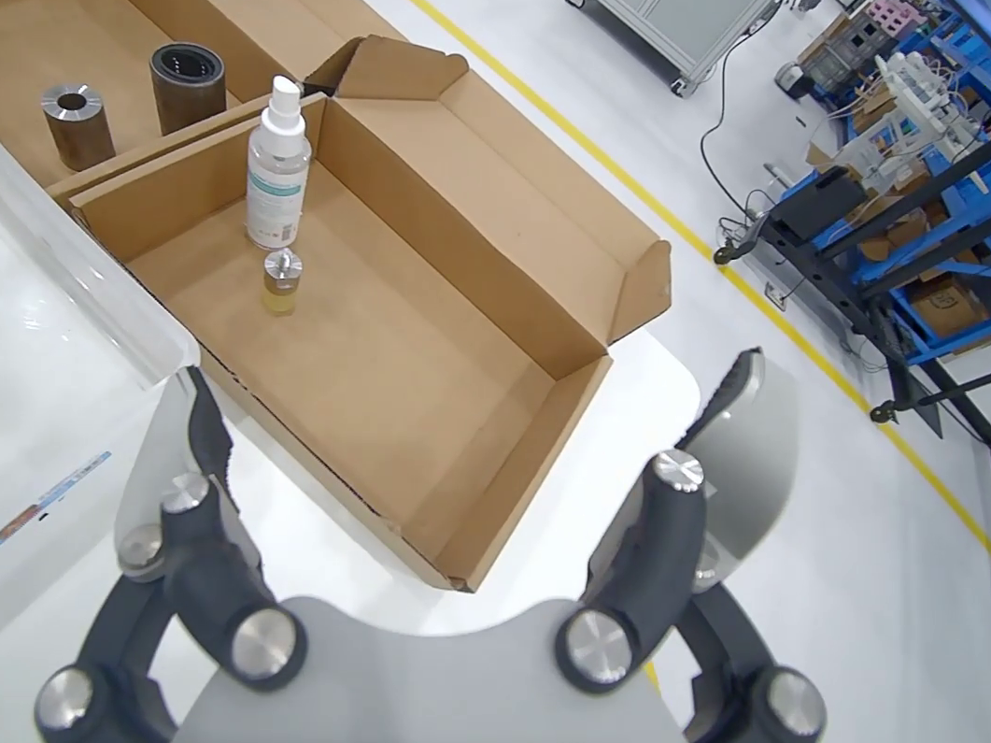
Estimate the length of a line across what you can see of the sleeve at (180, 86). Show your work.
Actual span: about 5.1 cm
Opposite edges: (153, 91), (225, 79)
Span in pixels = sqrt((225 - 153)^2 + (91 - 79)^2) = 73 px
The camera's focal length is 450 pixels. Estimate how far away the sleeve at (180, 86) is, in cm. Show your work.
Depth = focal length * actual span / span in pixels = 450 * 5.1 / 73 = 31.4 cm
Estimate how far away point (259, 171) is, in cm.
29.2
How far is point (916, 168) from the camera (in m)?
2.057
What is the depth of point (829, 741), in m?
1.080
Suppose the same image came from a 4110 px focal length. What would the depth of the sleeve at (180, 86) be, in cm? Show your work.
Depth = focal length * actual span / span in pixels = 4110 * 5.1 / 73 = 287.1 cm
